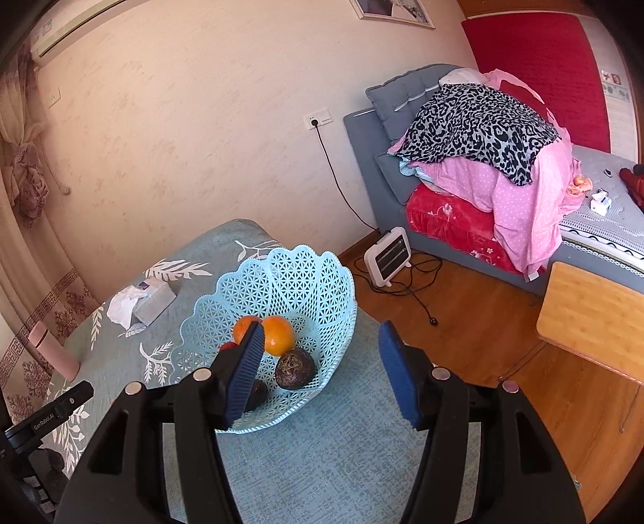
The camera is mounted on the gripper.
Find the distance between the dark fruit near (x=294, y=368) and the orange fruit near (x=279, y=335).
Answer: Around 4.0 cm.
Find the distance between the surface at (x=139, y=94) and the surface at (x=312, y=200).
Answer: Around 114.5 cm.
Find the distance between the surface at (x=313, y=150) and the surface at (x=174, y=122).
Answer: Around 77.5 cm.
Find the distance between the surface at (x=331, y=69) and the surface at (x=221, y=252).
Answer: Around 136.5 cm.
Could you check which is nearer to the camera, the surface at (x=459, y=302) or the orange fruit near (x=279, y=335)?
Answer: The orange fruit near (x=279, y=335).
what is distance of the dark fruit near (x=294, y=368) to the camera
Answer: Around 20.1 cm.
